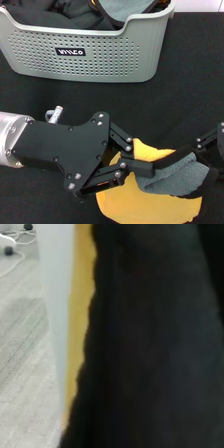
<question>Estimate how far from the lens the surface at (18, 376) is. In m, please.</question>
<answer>The surface at (18, 376) sits about 2.20 m away.</answer>
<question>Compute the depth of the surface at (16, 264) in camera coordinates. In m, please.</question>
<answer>Estimated at 3.21 m.</answer>
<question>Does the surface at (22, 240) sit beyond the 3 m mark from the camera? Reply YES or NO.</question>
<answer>YES</answer>
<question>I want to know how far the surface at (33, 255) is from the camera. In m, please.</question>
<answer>It's roughly 3.33 m from the lens.</answer>
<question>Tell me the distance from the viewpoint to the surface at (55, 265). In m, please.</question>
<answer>It's 0.83 m away.</answer>
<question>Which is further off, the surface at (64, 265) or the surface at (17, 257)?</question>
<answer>That's the surface at (17, 257).</answer>
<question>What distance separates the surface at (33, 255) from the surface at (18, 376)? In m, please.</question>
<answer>Approximately 1.26 m.</answer>
